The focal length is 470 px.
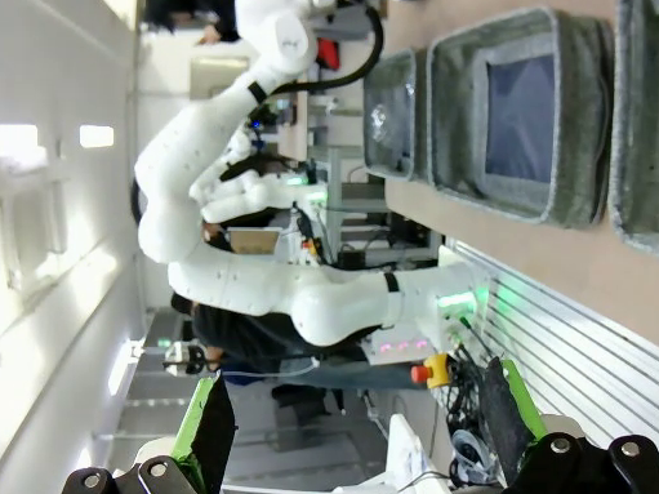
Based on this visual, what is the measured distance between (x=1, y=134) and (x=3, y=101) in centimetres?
19.8

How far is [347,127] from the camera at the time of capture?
3.66 meters

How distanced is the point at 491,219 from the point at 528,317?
24.9 cm

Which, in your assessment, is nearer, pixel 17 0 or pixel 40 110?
pixel 17 0

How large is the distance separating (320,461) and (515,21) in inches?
142.54

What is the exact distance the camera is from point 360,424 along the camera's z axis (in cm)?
397.7

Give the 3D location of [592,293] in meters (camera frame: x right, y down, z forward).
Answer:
(0.282, 0.049, 0.452)

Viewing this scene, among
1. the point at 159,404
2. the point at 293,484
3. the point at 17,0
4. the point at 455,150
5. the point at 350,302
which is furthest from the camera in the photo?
the point at 159,404

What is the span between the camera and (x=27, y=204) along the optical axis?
244.6 cm

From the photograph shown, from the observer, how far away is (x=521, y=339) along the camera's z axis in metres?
0.81

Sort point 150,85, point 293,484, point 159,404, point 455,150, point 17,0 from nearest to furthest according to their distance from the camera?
point 455,150 → point 17,0 → point 293,484 → point 159,404 → point 150,85

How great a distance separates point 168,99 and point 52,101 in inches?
75.81

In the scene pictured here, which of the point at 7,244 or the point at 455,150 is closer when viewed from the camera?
the point at 455,150

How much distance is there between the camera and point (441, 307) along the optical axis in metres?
0.96

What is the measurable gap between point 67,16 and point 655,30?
3.87 metres

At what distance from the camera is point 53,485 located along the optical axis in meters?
2.17

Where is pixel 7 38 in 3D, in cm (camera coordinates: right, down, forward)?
(-189.0, -122.7, 211.3)

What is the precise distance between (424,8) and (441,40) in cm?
29.2

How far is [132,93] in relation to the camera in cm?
454.7

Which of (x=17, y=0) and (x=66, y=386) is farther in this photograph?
(x=66, y=386)

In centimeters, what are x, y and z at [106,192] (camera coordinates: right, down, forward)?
(-199.7, -48.9, 390.1)

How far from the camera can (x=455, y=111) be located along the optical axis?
66.2 centimetres

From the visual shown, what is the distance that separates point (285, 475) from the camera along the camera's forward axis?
3311mm
